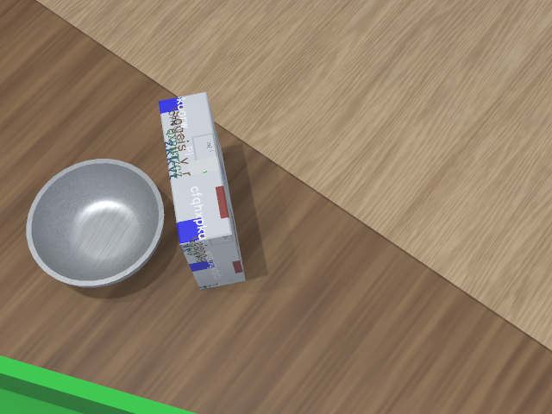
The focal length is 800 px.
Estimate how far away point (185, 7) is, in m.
1.35
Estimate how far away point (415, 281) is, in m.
0.46
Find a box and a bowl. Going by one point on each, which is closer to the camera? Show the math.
Box: pixel (200, 191), depth ≈ 41.3 cm
Bowl: pixel (95, 222), depth ≈ 48.5 cm
Depths: 41.3 < 48.5
Closer: box
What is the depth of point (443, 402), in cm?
43.1
